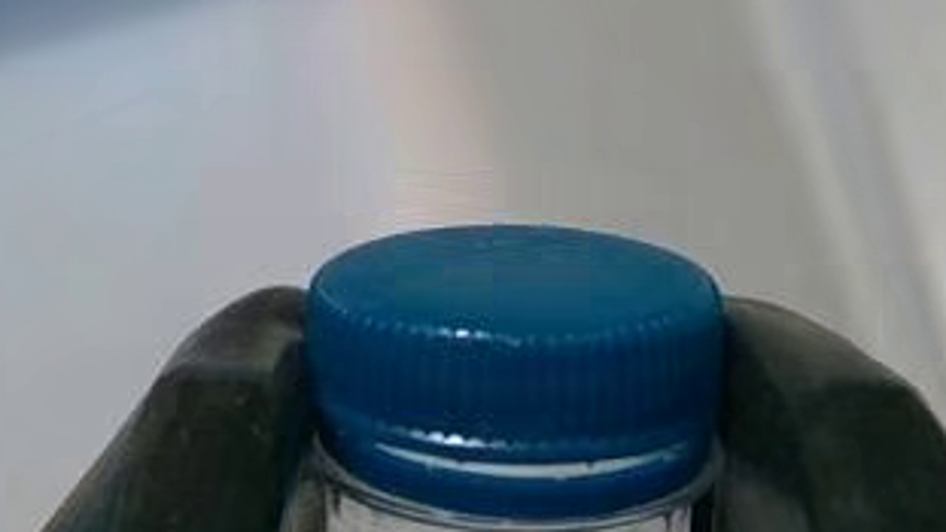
Am I right that the blue cap at pixel column 518, row 348 is wider than 5 cm?
a. No
b. Yes
Answer: a.
The blue cap at pixel column 518, row 348 is how far from the camera?
a. 8 cm
b. 4 cm
Answer: a.
